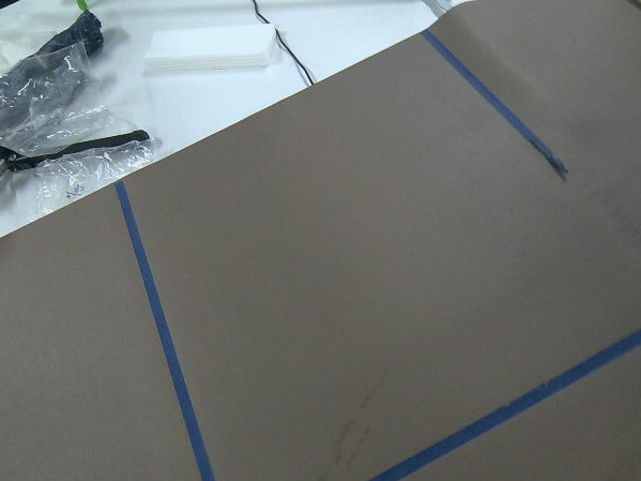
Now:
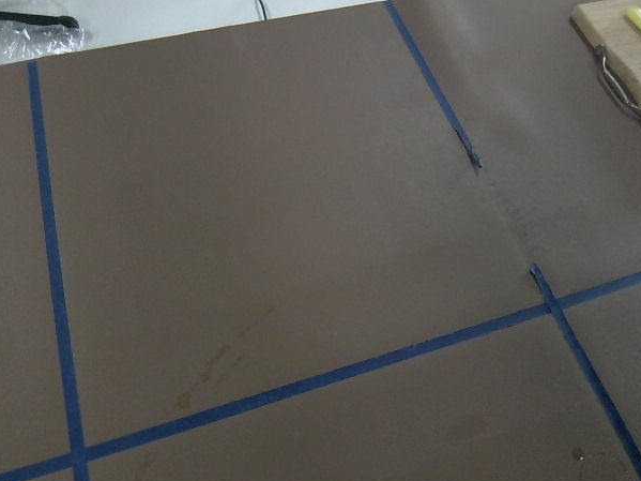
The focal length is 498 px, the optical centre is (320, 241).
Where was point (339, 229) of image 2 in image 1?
[433, 274]
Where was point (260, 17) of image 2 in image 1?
[307, 83]
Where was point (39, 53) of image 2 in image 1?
[121, 170]
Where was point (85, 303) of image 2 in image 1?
[208, 400]
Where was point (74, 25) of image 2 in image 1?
[145, 136]
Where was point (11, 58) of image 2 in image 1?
[99, 181]
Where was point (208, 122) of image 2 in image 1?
[281, 199]
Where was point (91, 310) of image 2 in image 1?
[215, 406]
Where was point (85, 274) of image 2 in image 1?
[202, 372]
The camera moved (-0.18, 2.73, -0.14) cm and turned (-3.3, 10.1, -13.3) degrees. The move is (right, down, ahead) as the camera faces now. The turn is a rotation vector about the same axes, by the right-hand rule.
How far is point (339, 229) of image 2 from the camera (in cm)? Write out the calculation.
Match in image 1: (433, 274)
Lens distortion: small
With the camera's turn undone = (433, 274) rotated by (3.3, -10.1, 13.3) degrees = (337, 259)
Disparity in y = 259 - 229 = 30 px
Pixels from centre = 259 - 241 = 18 px
Depth = (focal length × move down - pixels from centre × move ahead) / disparity = (498 × 2.73 - 18 × (-0.14)) / 30 = (1359.54 - (-2.52)) / 30 = 1362.06 / 30 = 45.4 cm
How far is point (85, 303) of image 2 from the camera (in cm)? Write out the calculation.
Match in image 1: (208, 400)
Lens distortion: small
With the camera's turn undone = (208, 400) rotated by (3.3, -10.1, 13.3) degrees = (81, 336)
Disparity in y = 336 - 303 = 33 px
Pixels from centre = 336 - 241 = 95 px
Depth = (focal length × move down - pixels from centre × move ahead) / disparity = (498 × 2.73 - 95 × (-0.14)) / 33 = (1359.54 - (-13.3)) / 33 = 1372.84 / 33 = 41.6 cm
